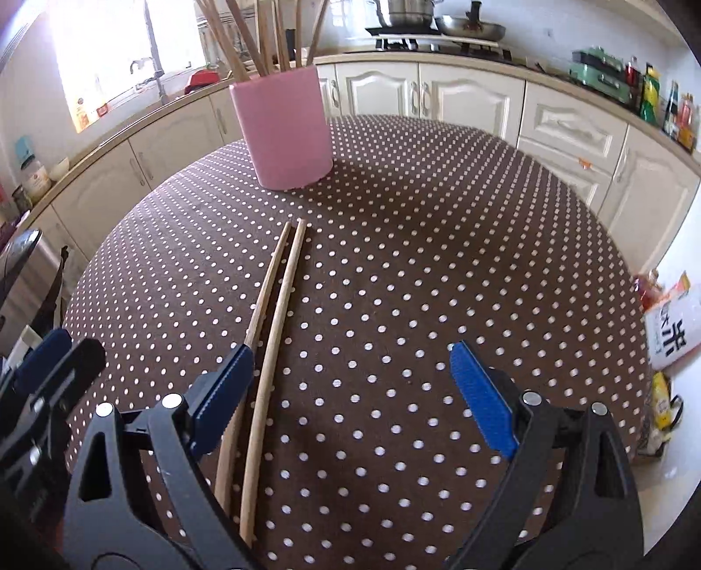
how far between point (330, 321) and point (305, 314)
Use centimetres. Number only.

1.5

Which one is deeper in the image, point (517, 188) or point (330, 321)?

point (517, 188)

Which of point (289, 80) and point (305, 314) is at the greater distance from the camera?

point (289, 80)

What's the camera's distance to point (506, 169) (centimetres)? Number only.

23.8

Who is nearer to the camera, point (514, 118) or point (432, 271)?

point (432, 271)

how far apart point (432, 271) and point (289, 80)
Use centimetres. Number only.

18.2

